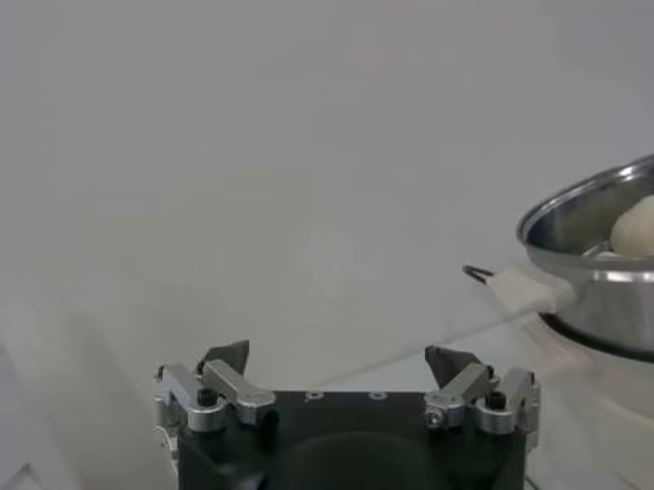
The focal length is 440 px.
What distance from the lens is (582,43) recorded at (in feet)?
2.02

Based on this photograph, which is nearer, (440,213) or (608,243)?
(608,243)

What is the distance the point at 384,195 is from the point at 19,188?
0.54m

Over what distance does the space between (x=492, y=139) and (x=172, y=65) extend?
18.29 inches

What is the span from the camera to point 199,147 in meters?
0.63

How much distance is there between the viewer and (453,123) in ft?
2.08

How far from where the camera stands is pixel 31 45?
23.54 inches

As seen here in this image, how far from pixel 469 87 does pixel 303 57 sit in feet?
0.78

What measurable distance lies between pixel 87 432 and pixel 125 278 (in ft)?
0.89

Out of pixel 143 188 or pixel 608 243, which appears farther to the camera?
pixel 143 188

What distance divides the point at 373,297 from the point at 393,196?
0.16 m

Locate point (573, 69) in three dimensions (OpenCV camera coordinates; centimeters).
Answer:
(34.3, -24.3, 62.2)

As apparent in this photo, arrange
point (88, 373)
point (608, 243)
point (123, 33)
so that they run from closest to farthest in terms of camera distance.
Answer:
point (608, 243)
point (123, 33)
point (88, 373)

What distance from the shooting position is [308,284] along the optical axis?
67.0 cm

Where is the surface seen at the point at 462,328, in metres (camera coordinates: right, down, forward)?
(0.211, 0.130, 0.688)

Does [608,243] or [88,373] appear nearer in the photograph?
[608,243]

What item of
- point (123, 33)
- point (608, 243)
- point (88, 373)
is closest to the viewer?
point (608, 243)

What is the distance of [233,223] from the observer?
651 millimetres

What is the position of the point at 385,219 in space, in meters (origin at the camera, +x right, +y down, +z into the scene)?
(0.086, -0.038, 0.656)

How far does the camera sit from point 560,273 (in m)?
0.32

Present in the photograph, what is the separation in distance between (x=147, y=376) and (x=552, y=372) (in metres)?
0.59

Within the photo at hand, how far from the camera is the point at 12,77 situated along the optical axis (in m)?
0.60

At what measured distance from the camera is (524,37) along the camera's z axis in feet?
2.01
